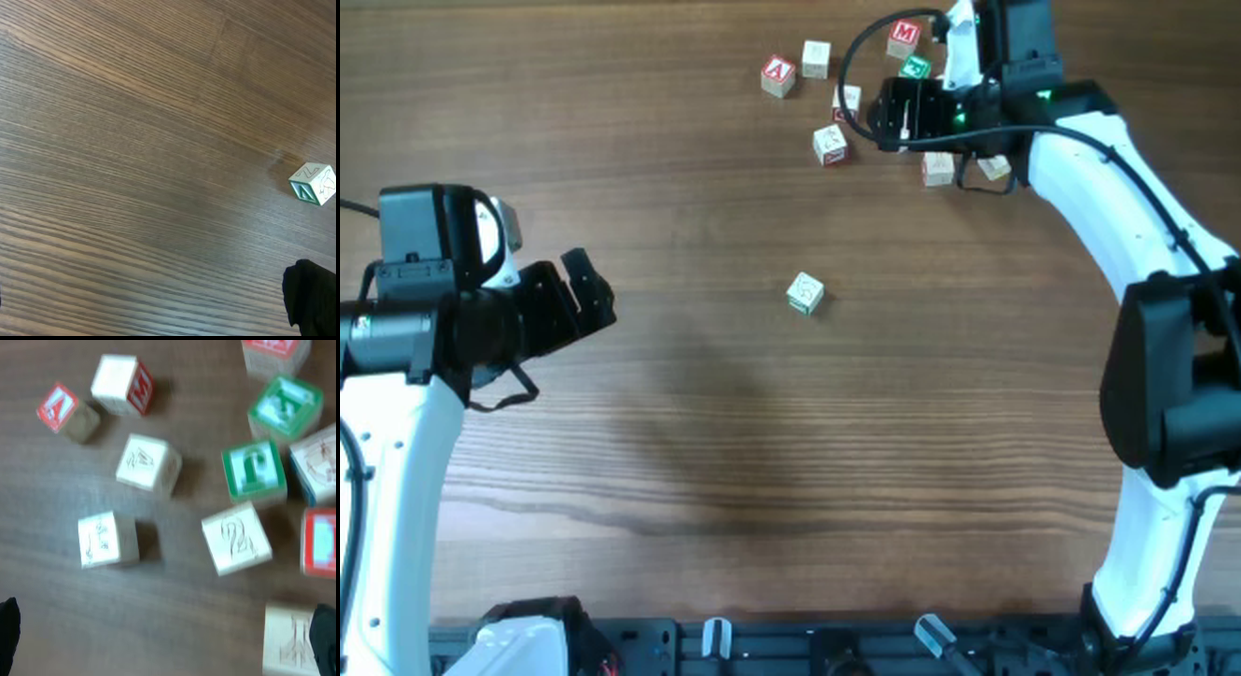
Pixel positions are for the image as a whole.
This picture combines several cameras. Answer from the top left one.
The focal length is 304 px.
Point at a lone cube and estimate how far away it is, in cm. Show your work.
Pixel: (315, 183)
Edges: (298, 198), (331, 166)
Apparent span = sqrt((331 - 298)**2 + (198 - 166)**2) = 46 px
True span ~ 4.5 cm
Distance = focal length * true span / apparent span = 304 * 4.5 / 46 = 29.7 cm
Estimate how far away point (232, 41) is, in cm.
28.3
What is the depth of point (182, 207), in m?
0.284
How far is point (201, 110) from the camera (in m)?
0.281
